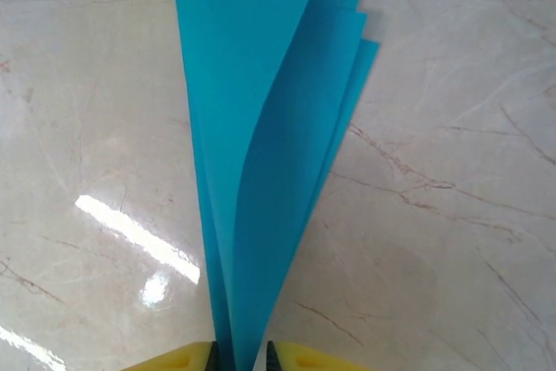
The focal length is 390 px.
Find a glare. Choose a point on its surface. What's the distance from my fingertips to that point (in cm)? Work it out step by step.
Where the fingertips would meet: pixel (242, 361), depth ≈ 9.3 cm
Glare: pixel (115, 219), depth ≈ 10.4 cm
Forward = object depth - fingertip depth = 10.4 - 9.3 = 1.1 cm
Right of the fingertips ≈ -3.4 cm
Down from the fingertips ≈ -3.4 cm
Total distance = sqrt(forward^2 + right^2 + down^2) = sqrt(1.1^2 + (-3.4)^2 + (-3.4)^2) = 4.9 cm
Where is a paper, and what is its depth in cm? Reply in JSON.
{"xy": [277, 56], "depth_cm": 8.3}
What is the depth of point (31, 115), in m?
0.10
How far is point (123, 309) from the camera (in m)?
0.11
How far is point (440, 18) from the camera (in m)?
0.08
